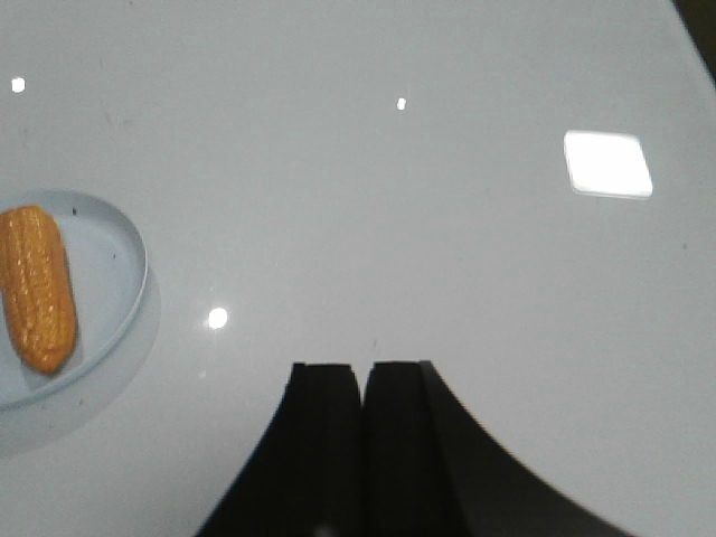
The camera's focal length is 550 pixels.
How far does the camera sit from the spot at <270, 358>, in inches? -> The camera is 15.3 in from the spot at <270, 358>.
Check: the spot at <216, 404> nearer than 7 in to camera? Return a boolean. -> false
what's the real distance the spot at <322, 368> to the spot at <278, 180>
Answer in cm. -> It comes to 40.7 cm.
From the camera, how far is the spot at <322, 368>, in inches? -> That's 4.1 in.
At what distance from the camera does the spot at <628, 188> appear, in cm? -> Approximately 51.0 cm.
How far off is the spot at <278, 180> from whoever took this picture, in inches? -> 19.6 in from the camera.
